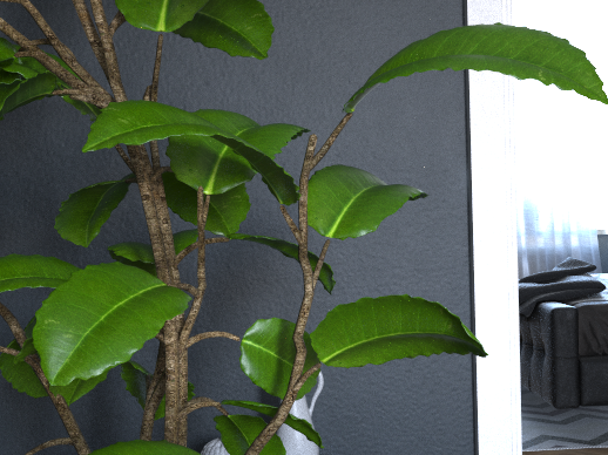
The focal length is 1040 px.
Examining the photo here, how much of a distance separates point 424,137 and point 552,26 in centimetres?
487

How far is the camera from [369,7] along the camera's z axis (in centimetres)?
230

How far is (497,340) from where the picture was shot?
7.42ft

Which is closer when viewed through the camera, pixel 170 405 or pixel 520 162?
pixel 170 405

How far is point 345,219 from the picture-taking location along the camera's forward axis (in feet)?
4.15

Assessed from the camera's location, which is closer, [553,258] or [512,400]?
[512,400]

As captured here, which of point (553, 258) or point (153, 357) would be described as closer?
point (153, 357)

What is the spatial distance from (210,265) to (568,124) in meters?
4.99

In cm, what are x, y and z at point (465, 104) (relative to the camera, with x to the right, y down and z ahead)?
(36, -27, 230)

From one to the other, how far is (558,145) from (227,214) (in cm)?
570

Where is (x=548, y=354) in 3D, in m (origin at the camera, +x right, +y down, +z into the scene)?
(0.98, 0.51, 4.09)

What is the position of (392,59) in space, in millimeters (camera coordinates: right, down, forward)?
(93, -174, 1093)

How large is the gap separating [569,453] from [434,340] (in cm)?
303

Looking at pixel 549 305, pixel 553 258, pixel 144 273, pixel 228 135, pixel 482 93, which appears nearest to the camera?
pixel 228 135

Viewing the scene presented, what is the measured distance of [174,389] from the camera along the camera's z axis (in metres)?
1.18

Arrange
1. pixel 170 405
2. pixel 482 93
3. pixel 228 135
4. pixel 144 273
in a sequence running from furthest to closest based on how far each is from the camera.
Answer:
pixel 482 93 → pixel 170 405 → pixel 144 273 → pixel 228 135

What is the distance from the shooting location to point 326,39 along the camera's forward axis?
2294 mm

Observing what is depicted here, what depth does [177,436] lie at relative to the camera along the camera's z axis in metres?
1.18

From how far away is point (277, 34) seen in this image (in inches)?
90.2

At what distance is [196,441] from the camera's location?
229cm

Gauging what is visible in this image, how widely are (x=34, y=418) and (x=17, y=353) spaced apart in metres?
1.05

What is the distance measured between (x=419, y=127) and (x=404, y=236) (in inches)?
9.5

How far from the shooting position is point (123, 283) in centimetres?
106
